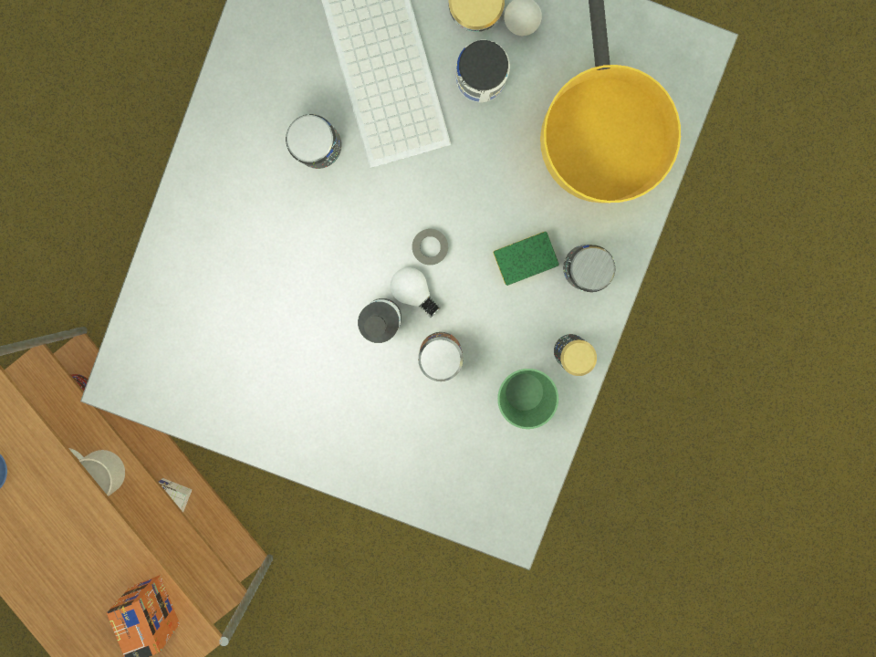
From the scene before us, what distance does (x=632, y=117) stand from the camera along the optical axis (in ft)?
6.784

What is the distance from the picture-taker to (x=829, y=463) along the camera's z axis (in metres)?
3.008

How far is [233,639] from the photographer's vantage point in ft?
9.973

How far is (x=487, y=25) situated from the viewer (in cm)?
203.0

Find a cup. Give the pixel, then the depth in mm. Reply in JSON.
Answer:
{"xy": [527, 399], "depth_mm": 2097}

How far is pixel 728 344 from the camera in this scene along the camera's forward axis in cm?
299.2

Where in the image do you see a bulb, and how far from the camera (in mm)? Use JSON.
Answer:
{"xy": [412, 289], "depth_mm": 2036}

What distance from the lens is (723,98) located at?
2.957 metres

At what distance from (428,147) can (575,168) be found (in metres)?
0.229

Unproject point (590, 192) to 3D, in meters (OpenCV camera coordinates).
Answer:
(0.236, -0.211, 2.076)

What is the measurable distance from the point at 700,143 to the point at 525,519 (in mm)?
1191

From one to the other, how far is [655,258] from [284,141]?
1.163 meters

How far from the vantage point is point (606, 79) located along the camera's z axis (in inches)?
81.27

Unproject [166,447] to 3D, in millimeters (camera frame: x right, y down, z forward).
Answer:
(-605, 265, 2996)

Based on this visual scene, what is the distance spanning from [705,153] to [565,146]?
0.982 meters

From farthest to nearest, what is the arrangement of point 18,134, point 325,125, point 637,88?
point 18,134
point 637,88
point 325,125

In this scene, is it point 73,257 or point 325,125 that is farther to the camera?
point 73,257

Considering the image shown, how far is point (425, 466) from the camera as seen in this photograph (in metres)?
2.108

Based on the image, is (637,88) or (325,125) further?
(637,88)
